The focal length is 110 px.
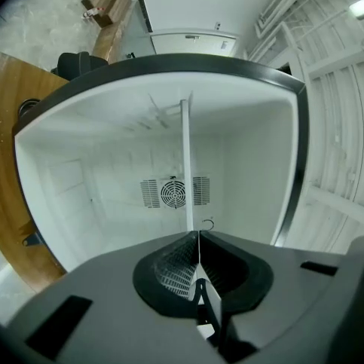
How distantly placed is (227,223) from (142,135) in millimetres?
335

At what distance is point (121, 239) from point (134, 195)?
19.1 centimetres

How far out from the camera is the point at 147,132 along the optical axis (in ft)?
0.806

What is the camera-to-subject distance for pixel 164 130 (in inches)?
9.63

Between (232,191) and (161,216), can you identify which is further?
(161,216)

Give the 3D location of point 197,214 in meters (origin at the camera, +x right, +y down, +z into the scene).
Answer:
(0.043, 0.096, 0.328)

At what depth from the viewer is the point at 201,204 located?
0.317 m

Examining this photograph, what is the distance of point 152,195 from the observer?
0.314m

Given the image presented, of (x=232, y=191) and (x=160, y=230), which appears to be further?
(x=160, y=230)

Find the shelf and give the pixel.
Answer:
[185, 168]

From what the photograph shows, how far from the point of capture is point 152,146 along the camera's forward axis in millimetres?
275

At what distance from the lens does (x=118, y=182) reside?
30.6cm

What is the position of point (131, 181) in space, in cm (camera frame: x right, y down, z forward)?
(-13.8, -0.2, 30.4)

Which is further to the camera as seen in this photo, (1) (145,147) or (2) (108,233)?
(2) (108,233)

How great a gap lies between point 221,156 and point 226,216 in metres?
0.176

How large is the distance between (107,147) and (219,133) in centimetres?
29.5

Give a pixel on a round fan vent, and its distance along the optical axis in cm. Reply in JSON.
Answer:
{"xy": [174, 192], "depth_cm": 30.8}

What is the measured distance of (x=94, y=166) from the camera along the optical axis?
0.965ft

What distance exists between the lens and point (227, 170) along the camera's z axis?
0.890 feet
